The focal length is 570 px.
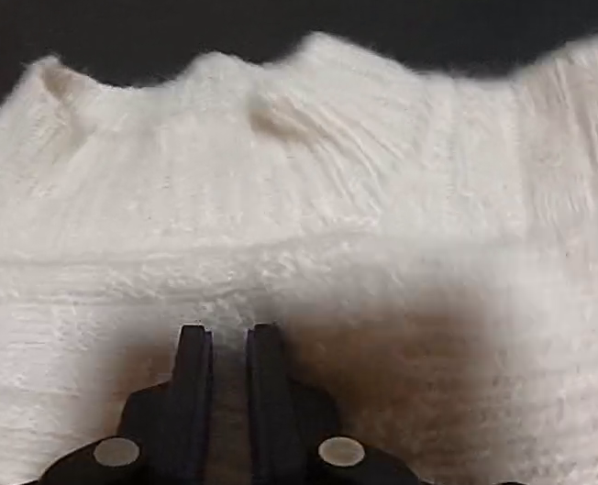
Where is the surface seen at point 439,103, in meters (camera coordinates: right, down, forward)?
(0.041, -0.039, 0.156)

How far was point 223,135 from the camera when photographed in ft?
0.568

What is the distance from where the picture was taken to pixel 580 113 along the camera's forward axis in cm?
13.6

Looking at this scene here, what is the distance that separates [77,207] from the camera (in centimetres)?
17.4

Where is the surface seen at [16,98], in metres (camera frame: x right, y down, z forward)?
(-0.125, -0.063, 0.222)

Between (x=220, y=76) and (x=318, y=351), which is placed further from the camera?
(x=220, y=76)

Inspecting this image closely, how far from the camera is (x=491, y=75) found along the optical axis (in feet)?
0.545

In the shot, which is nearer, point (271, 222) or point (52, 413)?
point (52, 413)

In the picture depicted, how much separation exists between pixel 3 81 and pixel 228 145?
17.7 cm

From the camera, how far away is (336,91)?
0.168m

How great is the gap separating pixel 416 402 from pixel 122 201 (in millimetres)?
109

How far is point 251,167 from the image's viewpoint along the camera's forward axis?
6.41 inches

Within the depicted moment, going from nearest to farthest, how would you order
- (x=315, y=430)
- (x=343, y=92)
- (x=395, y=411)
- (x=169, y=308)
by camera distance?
(x=315, y=430) → (x=395, y=411) → (x=169, y=308) → (x=343, y=92)

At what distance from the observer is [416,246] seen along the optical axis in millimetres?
132

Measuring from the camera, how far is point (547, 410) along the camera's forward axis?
10.0 centimetres

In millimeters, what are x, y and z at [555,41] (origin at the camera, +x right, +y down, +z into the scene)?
(87, -64, 166)

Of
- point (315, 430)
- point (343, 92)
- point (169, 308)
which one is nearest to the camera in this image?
point (315, 430)

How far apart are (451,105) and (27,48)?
24.5cm

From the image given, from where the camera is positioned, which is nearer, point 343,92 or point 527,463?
point 527,463

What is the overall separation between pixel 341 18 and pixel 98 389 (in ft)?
0.519

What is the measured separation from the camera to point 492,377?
0.107 meters

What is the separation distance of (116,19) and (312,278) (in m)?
0.202

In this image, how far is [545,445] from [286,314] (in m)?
0.064
